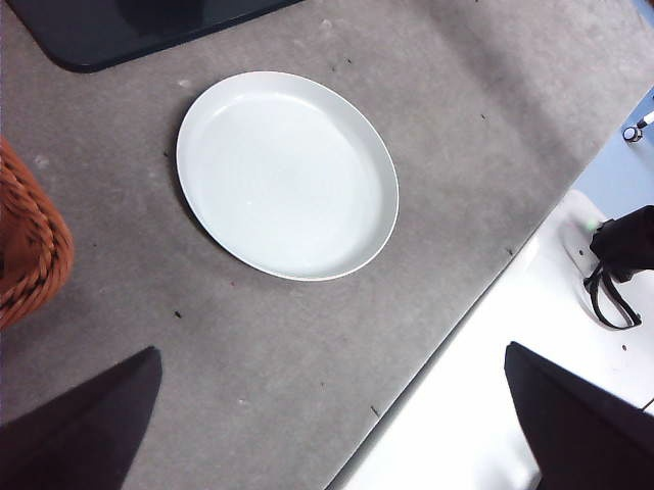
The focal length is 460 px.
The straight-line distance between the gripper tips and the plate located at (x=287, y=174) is 0.281 metres.
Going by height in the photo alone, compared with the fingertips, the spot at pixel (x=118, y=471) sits lower.
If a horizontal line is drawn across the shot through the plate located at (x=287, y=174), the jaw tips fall below it.
